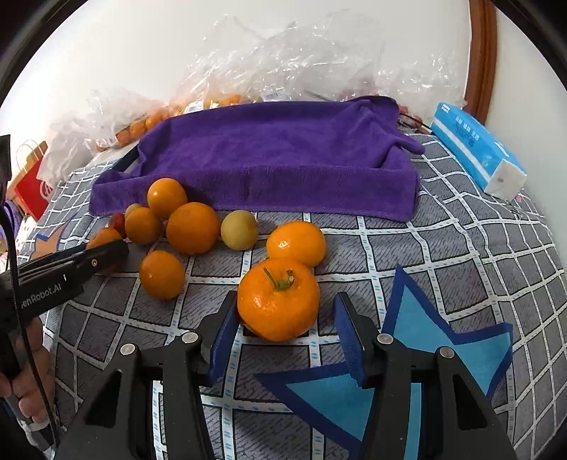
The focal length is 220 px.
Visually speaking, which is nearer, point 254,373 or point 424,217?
point 254,373

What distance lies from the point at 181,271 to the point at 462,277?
0.621 feet

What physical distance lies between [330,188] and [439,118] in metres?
0.258

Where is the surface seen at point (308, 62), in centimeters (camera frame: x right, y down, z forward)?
(3.4, -28.4, 25.9)

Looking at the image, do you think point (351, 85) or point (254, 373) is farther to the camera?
point (351, 85)

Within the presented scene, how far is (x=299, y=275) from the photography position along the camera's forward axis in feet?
0.331

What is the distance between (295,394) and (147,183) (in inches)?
7.81

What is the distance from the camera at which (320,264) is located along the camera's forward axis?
138 millimetres

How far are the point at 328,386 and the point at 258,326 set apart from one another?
0.046m

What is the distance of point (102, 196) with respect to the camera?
176mm

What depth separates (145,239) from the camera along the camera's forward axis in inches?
5.88

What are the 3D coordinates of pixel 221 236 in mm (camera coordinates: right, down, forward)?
(-45, -3, 146)

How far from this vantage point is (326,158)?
0.216 meters

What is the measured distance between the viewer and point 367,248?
145 mm

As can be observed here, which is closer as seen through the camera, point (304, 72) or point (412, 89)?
point (304, 72)

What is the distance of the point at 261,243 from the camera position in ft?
0.506

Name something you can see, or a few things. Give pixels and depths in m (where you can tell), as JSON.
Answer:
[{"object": "stemmed mandarin", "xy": [279, 299], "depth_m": 0.092}, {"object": "blue tissue pack", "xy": [475, 149]}, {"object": "red paper bag", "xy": [32, 188]}, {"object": "purple towel", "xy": [276, 156], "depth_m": 0.226}]

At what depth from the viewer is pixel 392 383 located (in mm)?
51
